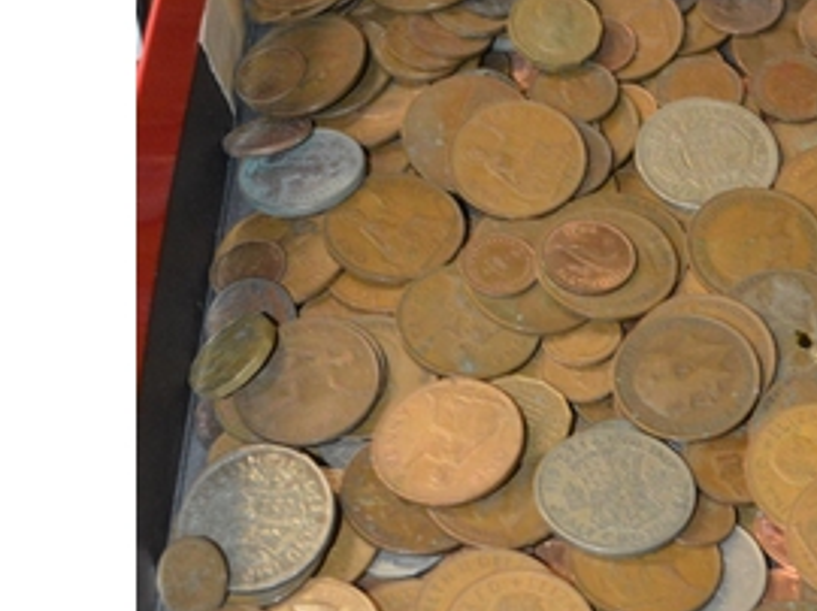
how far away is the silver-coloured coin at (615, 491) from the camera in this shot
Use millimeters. 437 millimeters
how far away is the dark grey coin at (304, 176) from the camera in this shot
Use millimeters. 478 millimeters
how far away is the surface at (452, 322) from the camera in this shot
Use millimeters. 461 millimeters
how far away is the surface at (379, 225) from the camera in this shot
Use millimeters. 473 millimeters
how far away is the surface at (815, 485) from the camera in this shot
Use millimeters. 438 millimeters
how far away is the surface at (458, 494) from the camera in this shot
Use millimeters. 437 millimeters
